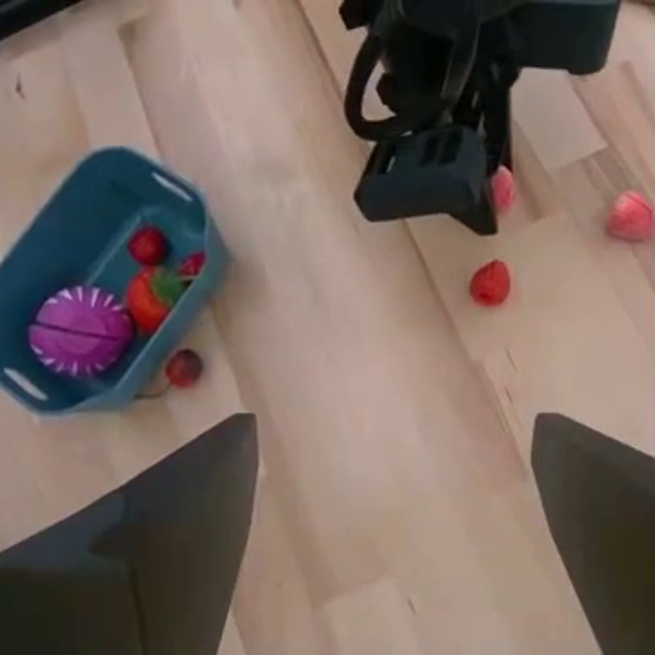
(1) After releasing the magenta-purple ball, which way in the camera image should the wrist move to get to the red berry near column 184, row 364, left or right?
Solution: right
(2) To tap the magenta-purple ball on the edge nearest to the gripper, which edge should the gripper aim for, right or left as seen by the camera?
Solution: right
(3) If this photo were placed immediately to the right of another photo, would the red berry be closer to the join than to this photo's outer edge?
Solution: yes
